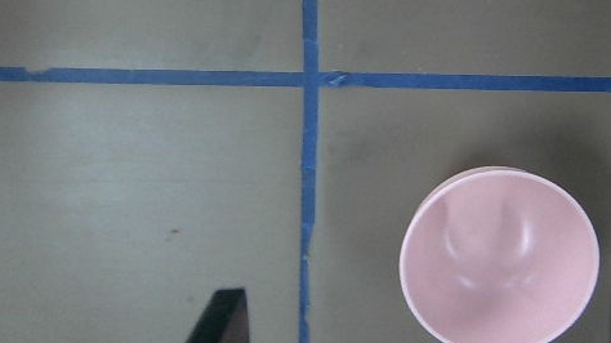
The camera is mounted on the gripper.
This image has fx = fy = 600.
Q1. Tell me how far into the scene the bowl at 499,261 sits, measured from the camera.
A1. about 0.404 m

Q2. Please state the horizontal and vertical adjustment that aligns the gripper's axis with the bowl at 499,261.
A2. 0.065 m right, then 0.086 m down

